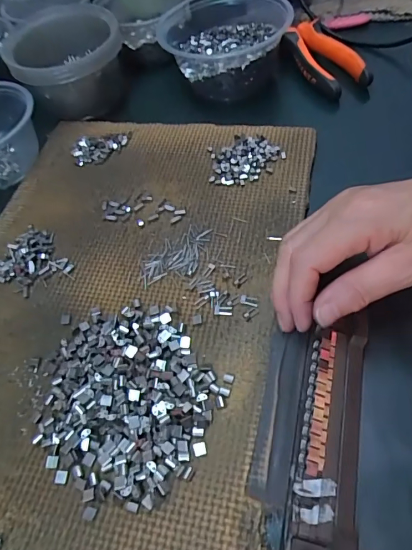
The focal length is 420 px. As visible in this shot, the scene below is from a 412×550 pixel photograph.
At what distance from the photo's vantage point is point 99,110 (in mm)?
445

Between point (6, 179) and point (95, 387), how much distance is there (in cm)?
25.1

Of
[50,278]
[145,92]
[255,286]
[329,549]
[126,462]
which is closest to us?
[329,549]

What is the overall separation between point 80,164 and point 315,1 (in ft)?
1.175

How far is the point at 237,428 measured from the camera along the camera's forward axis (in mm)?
248

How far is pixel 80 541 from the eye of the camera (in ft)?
0.751

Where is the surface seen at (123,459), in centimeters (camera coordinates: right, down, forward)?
(-4.6, 10.5, 24.3)

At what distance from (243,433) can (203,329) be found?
73 mm

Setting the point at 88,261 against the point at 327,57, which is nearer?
the point at 88,261

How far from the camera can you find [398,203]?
224 millimetres

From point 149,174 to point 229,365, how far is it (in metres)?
0.197

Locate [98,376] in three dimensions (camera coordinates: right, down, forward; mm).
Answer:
(-67, 64, 269)

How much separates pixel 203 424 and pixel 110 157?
265mm

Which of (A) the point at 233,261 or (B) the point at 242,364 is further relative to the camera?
(A) the point at 233,261

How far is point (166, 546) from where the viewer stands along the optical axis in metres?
0.221

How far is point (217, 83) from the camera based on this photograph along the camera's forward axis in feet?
1.374

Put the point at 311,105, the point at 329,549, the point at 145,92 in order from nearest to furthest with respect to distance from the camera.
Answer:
1. the point at 329,549
2. the point at 311,105
3. the point at 145,92

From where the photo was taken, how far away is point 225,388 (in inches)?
10.31

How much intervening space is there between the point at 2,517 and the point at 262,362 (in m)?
0.171

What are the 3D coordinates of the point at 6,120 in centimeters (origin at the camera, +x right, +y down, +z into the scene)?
(-20.0, -15.6, 42.2)

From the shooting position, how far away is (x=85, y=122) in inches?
17.45

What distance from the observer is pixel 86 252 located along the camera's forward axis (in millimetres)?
342

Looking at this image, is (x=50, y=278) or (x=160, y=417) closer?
(x=160, y=417)
